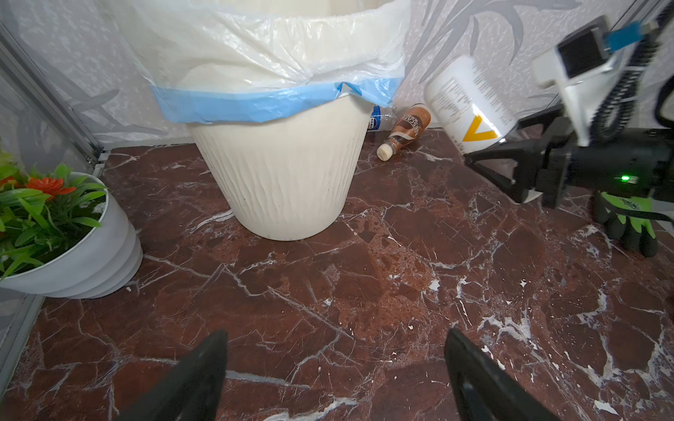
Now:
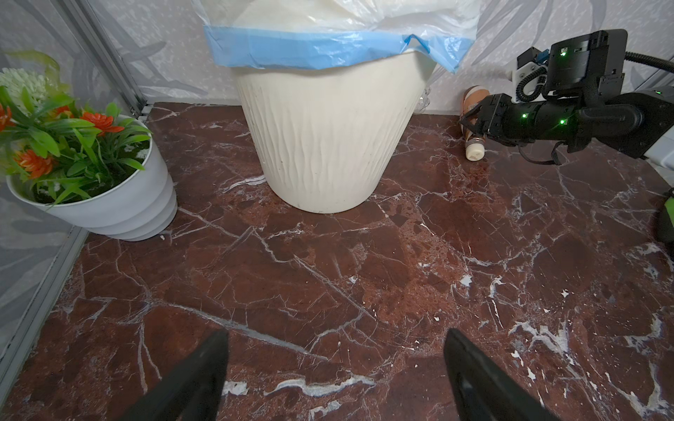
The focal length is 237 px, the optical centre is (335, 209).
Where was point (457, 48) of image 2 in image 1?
[387, 87]
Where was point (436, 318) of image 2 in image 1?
[410, 326]
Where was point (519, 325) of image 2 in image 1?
[486, 320]
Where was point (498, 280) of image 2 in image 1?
[463, 280]
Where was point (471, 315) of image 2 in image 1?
[442, 318]
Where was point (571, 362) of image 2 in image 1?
[534, 347]
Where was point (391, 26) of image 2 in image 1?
[323, 76]
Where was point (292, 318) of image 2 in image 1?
[270, 351]
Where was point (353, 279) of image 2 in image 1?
[328, 301]
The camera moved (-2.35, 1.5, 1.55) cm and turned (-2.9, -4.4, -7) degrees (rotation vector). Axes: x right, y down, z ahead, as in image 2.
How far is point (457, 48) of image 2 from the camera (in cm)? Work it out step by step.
Same point in image 1: (387, 87)
Lens distortion: small, but non-square pixels can throw off triangulation
Depth ≈ 19.7 cm
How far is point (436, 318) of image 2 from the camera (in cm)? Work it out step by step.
Same point in image 1: (410, 326)
Lens distortion: small, but non-square pixels can throw off triangulation
Depth ≈ 32.4 cm
